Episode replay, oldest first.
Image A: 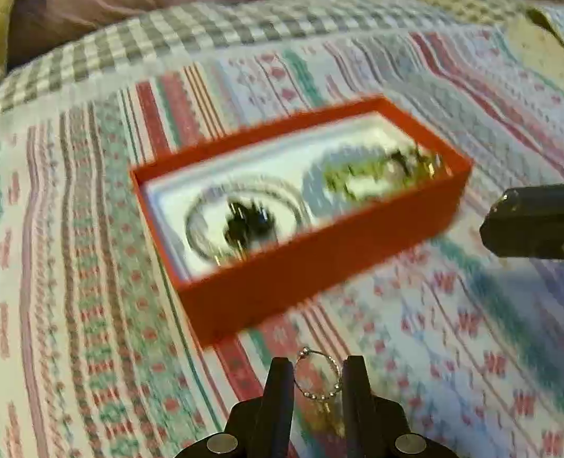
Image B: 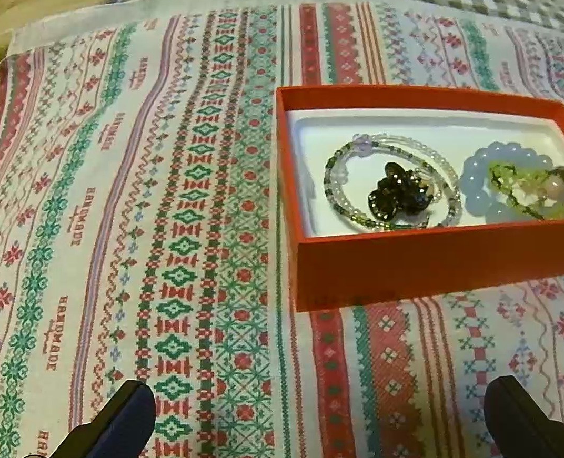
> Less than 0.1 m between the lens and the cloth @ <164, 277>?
Nope.
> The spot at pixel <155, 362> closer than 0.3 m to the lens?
Yep.
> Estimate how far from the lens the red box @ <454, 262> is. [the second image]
0.159 m.
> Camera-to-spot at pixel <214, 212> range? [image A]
0.221 m.
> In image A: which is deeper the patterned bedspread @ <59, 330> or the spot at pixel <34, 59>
The spot at pixel <34, 59>.
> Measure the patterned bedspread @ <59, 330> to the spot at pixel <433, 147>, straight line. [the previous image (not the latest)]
0.273 m.
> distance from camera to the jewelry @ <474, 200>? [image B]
0.173 m.
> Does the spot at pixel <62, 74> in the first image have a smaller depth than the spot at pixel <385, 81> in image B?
Nope.
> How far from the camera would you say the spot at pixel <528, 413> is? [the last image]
0.070 m.
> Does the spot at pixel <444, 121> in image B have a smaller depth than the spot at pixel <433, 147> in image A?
Yep.
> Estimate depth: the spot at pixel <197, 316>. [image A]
0.181 m.
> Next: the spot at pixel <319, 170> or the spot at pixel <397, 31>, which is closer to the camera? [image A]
The spot at pixel <319, 170>.
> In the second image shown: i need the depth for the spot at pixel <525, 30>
0.318 m.
